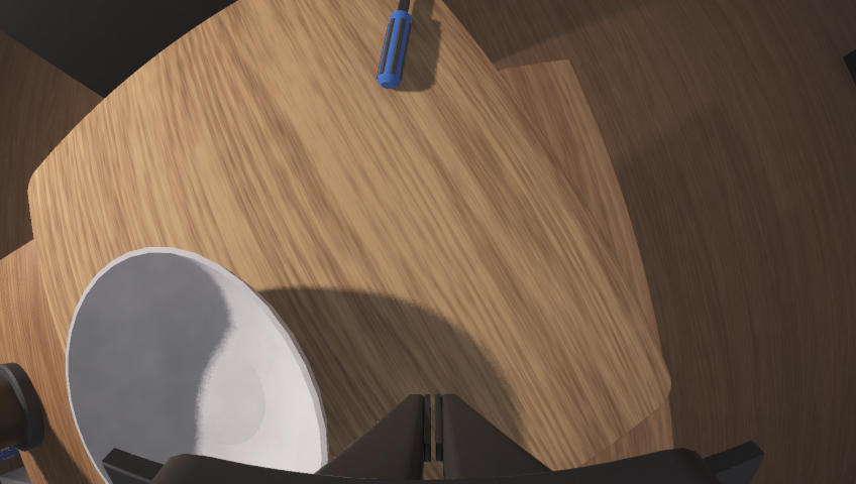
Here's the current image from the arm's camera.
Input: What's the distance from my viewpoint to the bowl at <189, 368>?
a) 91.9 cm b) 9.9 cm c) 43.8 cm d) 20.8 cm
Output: d
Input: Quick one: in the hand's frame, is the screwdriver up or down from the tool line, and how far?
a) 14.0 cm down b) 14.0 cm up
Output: b
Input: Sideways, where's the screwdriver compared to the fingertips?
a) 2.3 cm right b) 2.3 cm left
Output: b
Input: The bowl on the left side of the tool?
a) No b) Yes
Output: b
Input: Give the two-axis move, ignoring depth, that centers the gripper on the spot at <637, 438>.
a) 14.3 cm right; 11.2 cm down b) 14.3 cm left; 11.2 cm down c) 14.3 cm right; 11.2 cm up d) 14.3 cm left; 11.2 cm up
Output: a
